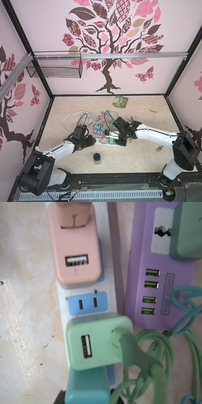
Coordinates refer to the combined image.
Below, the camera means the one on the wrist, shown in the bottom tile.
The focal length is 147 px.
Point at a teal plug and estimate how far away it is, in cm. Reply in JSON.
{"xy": [86, 400], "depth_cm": 7.7}
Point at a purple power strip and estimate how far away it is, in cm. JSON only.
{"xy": [136, 291], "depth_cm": 13.0}
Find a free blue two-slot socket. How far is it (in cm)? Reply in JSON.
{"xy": [88, 304], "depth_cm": 12.5}
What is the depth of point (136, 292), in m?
0.13
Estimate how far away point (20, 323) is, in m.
0.15
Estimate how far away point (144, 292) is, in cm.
12.8
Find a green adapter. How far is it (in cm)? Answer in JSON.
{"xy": [100, 329], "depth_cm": 8.4}
